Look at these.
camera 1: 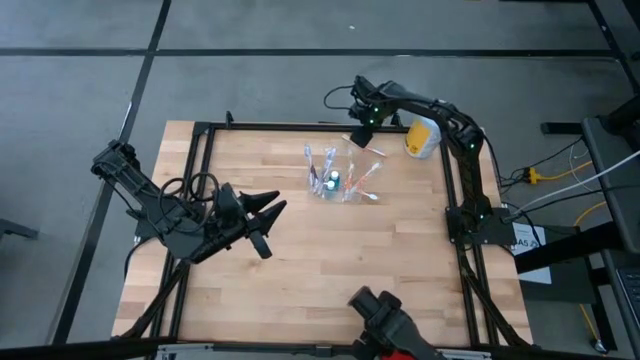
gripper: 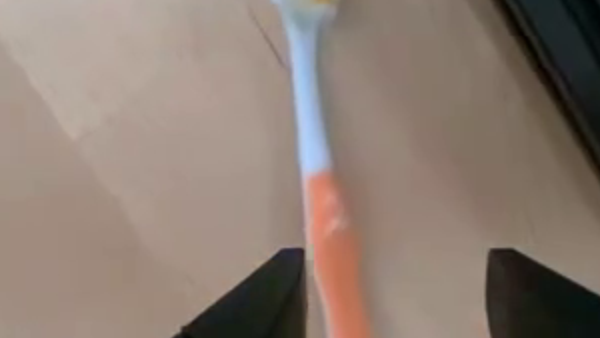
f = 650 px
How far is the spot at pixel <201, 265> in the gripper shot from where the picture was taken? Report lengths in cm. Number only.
15.8
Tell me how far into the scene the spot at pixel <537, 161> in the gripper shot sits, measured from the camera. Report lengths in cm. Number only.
14.3
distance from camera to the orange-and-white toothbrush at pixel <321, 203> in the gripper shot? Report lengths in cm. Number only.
14.9
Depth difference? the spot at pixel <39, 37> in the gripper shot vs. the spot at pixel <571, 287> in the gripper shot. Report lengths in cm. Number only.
6.7
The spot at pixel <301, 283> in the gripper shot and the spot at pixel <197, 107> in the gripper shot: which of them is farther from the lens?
spot at pixel <197, 107> in the gripper shot
